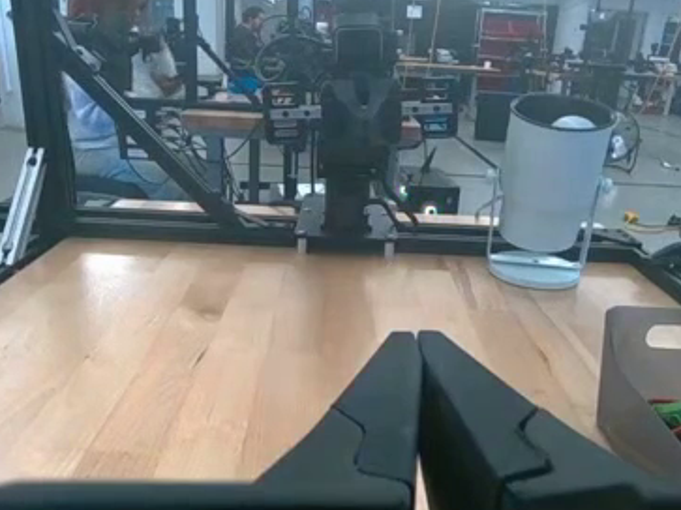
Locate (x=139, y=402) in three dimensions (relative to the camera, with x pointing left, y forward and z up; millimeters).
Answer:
(141, 428, -104)

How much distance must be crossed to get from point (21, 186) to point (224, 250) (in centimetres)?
23.9

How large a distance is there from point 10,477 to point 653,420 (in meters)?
0.369

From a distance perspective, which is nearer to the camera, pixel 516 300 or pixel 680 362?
pixel 680 362

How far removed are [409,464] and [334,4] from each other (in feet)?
2.084

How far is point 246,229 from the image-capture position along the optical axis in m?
0.766

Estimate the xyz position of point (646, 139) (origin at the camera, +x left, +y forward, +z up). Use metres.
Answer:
(-2.209, 4.364, 0.831)

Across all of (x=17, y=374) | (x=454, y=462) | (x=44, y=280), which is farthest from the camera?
(x=44, y=280)

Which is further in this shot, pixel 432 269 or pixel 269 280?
pixel 432 269

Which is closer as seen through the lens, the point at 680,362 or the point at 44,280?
the point at 680,362

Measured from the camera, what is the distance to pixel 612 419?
39.2 centimetres

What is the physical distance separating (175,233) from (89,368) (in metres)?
0.320

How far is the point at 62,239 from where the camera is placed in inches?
29.58

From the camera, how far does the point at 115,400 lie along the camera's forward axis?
42.9 centimetres

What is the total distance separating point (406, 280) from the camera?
2.227 ft

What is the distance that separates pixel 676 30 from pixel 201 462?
14.666 feet

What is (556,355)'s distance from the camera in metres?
0.529

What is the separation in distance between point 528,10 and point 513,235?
370.2cm

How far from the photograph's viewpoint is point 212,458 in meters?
0.374

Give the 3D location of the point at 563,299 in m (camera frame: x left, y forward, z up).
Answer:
(-0.242, 0.653, -0.048)

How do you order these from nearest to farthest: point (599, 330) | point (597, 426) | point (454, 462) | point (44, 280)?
1. point (454, 462)
2. point (597, 426)
3. point (599, 330)
4. point (44, 280)

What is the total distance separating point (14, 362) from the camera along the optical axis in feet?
1.544

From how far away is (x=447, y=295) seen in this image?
0.643m
